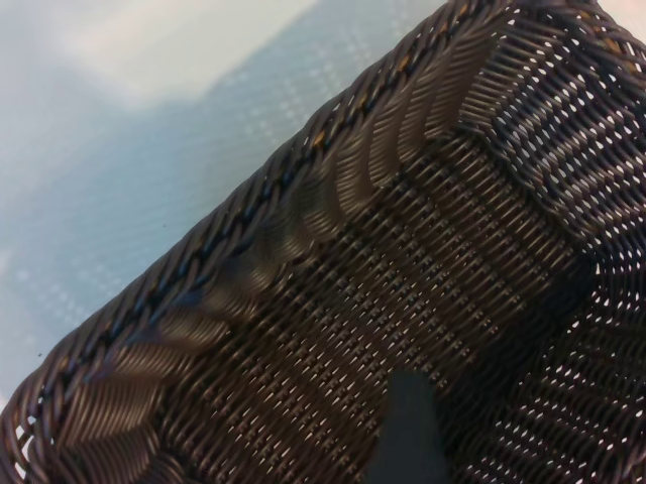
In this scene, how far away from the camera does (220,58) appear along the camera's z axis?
0.643ft

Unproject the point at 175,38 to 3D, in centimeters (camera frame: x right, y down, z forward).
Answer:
(-5.7, -7.0, 19.3)

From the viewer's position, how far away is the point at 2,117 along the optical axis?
0.179m

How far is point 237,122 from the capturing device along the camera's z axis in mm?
196

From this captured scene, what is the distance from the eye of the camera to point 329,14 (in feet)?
0.679

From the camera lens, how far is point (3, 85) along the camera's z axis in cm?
17.9

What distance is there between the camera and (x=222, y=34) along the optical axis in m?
0.197

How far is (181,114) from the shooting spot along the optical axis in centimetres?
19.2

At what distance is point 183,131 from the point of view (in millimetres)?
192

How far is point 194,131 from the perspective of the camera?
193 mm
